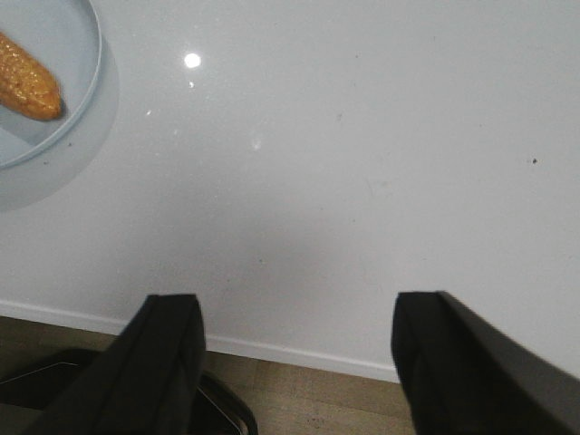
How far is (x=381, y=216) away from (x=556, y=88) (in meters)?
0.181

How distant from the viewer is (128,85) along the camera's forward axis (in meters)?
0.340

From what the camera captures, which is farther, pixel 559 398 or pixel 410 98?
pixel 410 98

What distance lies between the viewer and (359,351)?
30.0 cm

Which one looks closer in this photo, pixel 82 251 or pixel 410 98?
pixel 82 251

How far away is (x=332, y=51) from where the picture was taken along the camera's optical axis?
356mm

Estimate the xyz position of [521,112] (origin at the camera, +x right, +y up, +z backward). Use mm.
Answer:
(183, 74, -351)

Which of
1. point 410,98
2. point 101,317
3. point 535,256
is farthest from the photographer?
point 410,98

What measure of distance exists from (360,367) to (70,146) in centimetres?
25.6

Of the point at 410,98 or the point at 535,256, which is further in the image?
the point at 410,98

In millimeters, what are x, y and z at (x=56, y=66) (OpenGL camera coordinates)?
(-174, 106, -340)

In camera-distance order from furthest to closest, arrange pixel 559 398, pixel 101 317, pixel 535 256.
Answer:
pixel 535 256 → pixel 101 317 → pixel 559 398

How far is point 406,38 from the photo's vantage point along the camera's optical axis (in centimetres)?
36.3

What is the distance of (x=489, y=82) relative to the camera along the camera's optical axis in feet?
1.170

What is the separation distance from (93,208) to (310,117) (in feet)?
0.559

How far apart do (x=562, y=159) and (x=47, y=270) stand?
381mm

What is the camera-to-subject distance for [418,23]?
0.367m

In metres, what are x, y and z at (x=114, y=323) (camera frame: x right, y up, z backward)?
(-0.114, -0.076, -0.296)

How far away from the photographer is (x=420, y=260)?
0.317 meters

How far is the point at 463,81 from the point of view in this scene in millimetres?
356

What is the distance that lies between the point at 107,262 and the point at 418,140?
0.242 m

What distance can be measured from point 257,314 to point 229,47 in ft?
0.677

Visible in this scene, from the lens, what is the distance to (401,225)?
32.3 cm
